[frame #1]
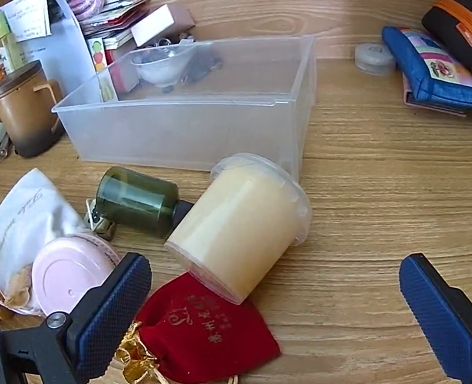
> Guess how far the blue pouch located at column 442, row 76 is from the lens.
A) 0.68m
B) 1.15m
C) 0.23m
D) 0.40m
C) 0.23m
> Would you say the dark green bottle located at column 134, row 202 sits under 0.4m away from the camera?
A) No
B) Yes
B) Yes
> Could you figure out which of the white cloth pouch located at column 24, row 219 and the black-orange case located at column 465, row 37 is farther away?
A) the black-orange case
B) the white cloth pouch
A) the black-orange case
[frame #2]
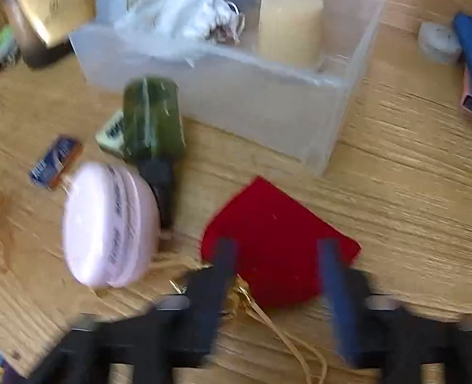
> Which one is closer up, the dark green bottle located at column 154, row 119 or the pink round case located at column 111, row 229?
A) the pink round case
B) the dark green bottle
A) the pink round case
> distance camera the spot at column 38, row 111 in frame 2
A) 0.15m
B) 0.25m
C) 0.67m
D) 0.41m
B) 0.25m
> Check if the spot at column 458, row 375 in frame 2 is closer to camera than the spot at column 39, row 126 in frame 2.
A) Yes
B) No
A) Yes
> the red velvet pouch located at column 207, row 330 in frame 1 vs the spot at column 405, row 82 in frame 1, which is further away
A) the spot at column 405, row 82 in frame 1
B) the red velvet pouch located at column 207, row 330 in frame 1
A) the spot at column 405, row 82 in frame 1
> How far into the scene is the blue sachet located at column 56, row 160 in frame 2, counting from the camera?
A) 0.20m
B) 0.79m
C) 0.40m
A) 0.20m
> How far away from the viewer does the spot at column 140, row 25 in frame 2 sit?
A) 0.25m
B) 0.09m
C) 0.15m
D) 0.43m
A) 0.25m
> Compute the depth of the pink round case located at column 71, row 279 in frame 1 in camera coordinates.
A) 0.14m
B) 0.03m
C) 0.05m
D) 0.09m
A) 0.14m
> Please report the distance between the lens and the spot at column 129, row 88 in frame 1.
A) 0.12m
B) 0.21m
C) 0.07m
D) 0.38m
D) 0.38m
